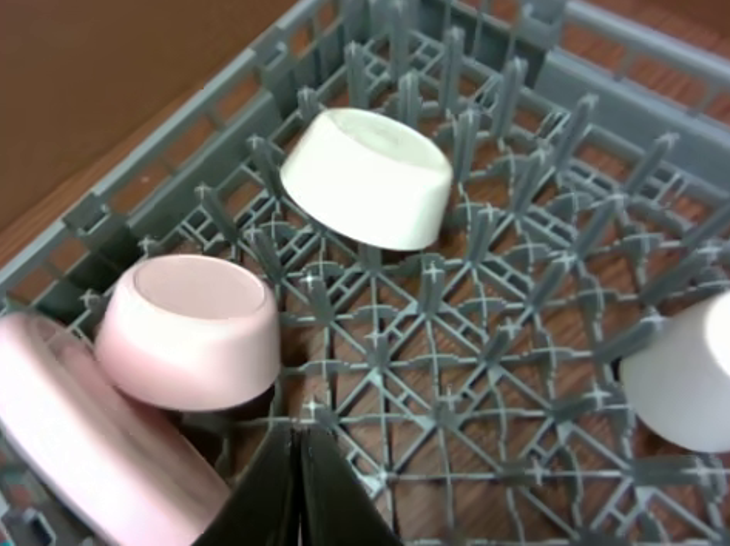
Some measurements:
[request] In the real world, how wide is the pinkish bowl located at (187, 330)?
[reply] 0.106 m.
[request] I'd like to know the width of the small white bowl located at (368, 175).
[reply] 0.103 m.
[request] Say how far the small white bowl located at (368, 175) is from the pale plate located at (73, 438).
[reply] 0.206 m.
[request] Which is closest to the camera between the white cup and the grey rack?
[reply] The white cup.
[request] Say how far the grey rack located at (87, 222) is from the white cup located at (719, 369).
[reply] 0.378 m.
